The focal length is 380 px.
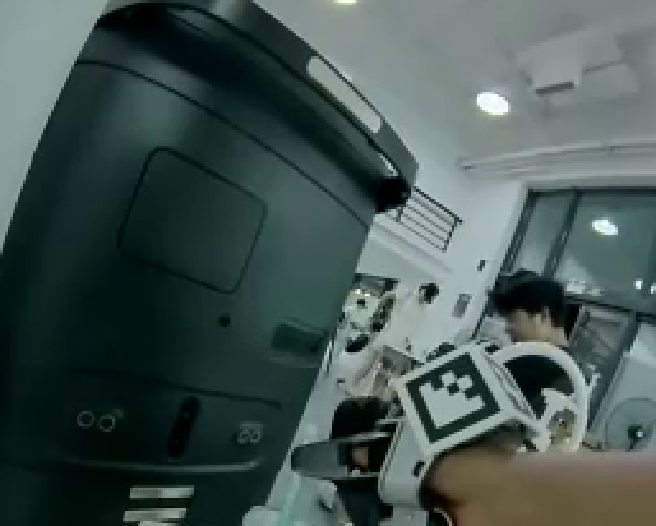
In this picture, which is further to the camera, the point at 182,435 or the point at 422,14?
the point at 422,14

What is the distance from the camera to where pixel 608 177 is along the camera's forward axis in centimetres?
515.3

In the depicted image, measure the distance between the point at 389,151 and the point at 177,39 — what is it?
29.6 cm

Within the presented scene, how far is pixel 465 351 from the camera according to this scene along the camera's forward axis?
263 millimetres

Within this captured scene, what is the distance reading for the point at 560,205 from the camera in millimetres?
6023

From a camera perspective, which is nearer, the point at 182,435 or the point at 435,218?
the point at 182,435

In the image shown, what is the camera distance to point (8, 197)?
0.26 m

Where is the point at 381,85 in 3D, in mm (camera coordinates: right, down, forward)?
(902, -2951, 6432)

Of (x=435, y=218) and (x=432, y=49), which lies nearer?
(x=432, y=49)

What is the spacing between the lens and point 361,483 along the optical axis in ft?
0.86

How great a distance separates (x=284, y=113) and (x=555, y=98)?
6223 mm

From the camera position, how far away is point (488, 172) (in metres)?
7.02

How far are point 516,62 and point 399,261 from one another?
3.55m

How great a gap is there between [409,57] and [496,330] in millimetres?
4357

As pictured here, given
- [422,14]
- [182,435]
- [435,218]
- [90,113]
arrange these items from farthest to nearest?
[435,218] > [422,14] > [182,435] > [90,113]

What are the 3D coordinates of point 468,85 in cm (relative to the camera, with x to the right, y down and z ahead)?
(211.2, -272.9, 577.8)

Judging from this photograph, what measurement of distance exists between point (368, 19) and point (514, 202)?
371.8cm

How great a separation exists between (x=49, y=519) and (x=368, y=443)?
0.41m

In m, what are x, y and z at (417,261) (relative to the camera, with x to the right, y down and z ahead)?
(1.591, -0.050, 6.965)

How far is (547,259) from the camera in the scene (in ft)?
19.21

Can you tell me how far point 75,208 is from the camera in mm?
349

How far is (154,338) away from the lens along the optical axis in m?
0.41

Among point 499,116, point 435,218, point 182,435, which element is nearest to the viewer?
point 182,435
